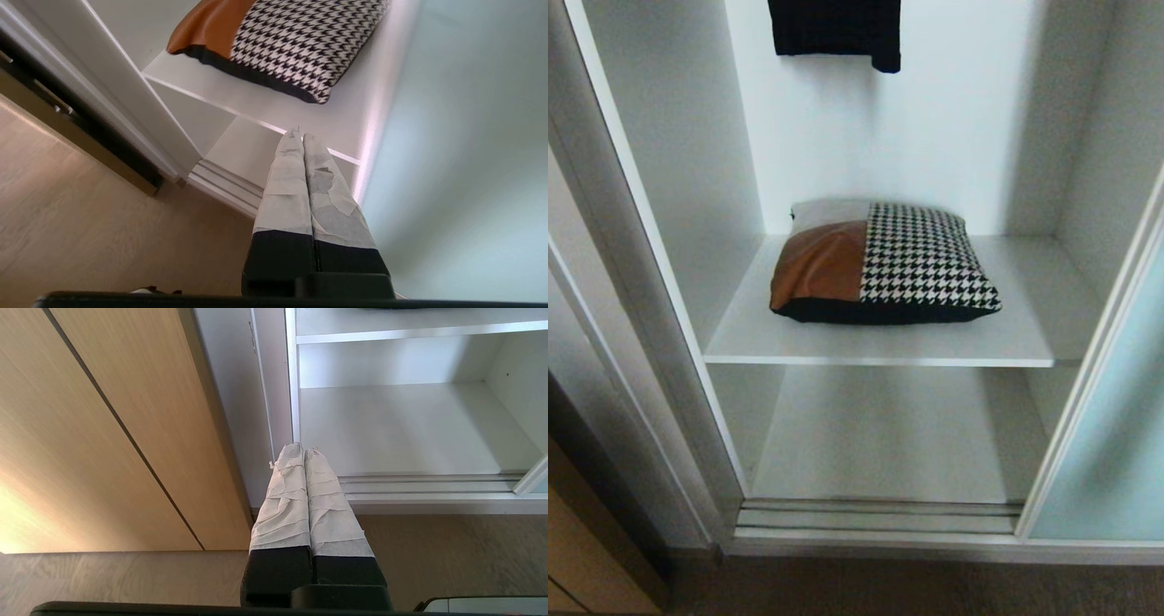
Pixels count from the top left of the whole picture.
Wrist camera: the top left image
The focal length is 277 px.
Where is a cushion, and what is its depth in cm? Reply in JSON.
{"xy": [291, 38], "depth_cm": 49.9}
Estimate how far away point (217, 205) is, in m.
1.068
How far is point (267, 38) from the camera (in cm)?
51.7
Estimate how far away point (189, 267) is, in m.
0.972
